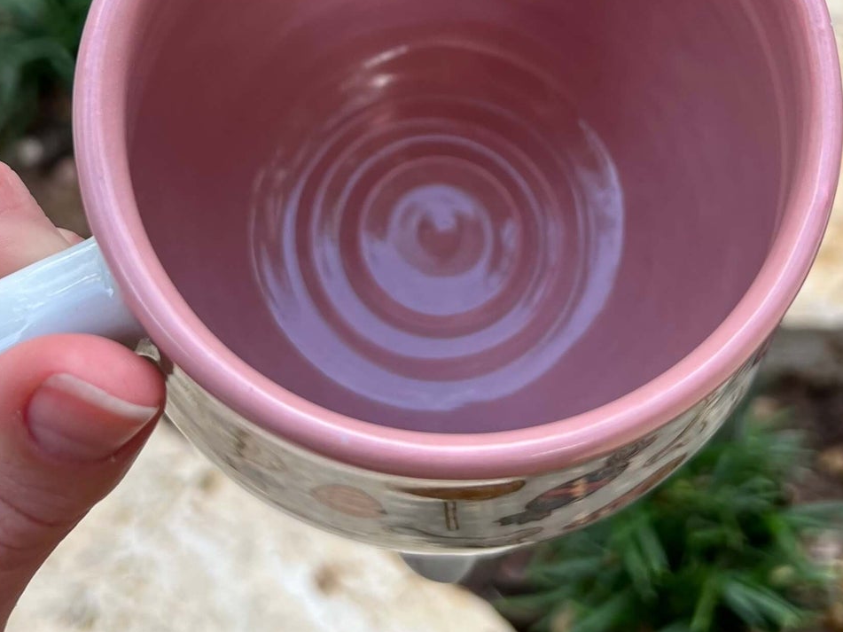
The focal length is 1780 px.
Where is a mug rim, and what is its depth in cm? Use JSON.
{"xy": [399, 441], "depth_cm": 17.8}
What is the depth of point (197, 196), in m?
0.234
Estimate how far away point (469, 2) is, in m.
0.257
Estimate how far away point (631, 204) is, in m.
0.251
